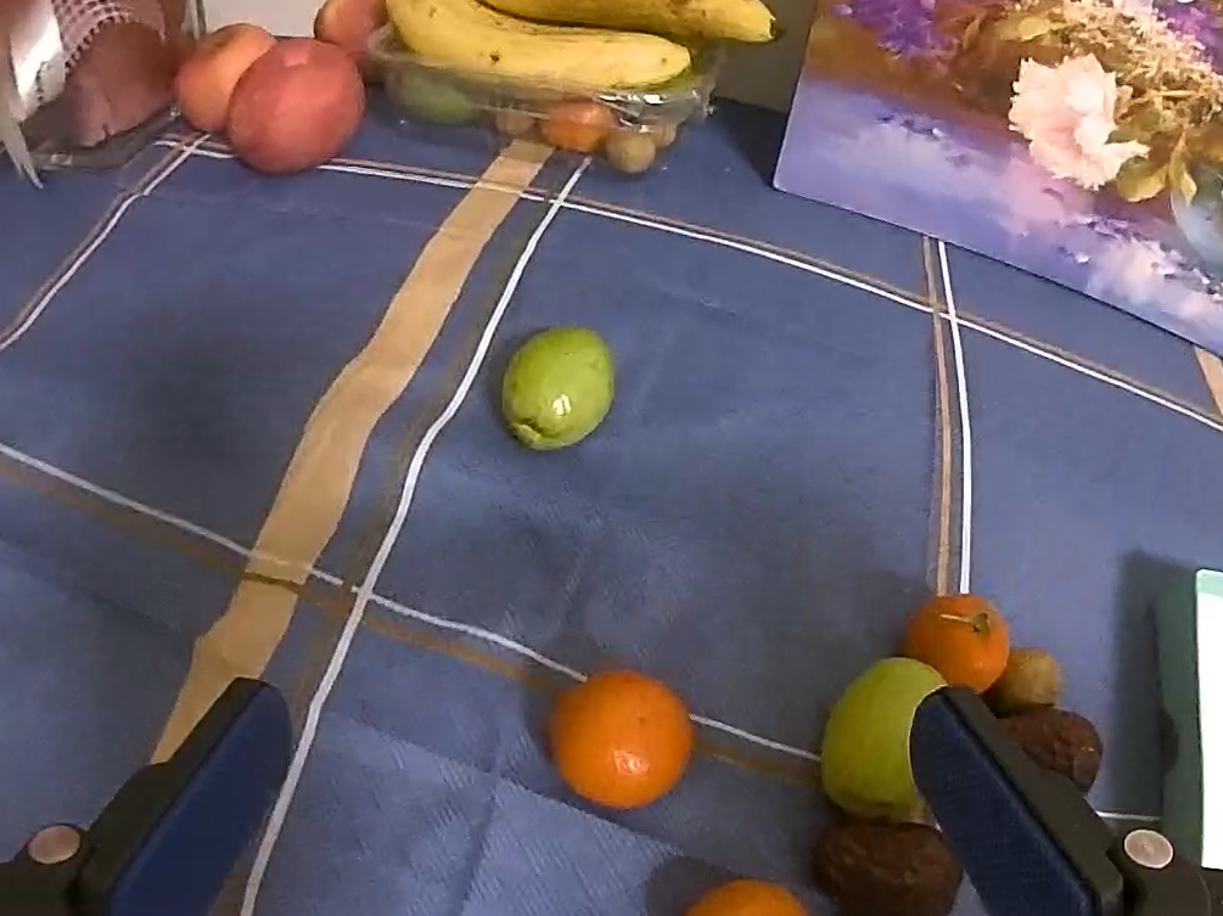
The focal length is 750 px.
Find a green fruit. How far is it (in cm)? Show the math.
Pixel: (557, 386)
Edges: (557, 329), (557, 448)
Apparent size = 448 − 329 = 119 px
Actual size ≈ 4.3 cm
Depth = focal length × actual size ÷ apparent size = 750 × 4.3 ÷ 119 = 27.1 cm
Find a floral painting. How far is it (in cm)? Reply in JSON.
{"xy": [1153, 29], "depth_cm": 25.3}
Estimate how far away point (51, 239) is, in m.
0.323
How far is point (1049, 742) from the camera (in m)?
0.190
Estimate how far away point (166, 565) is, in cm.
22.6
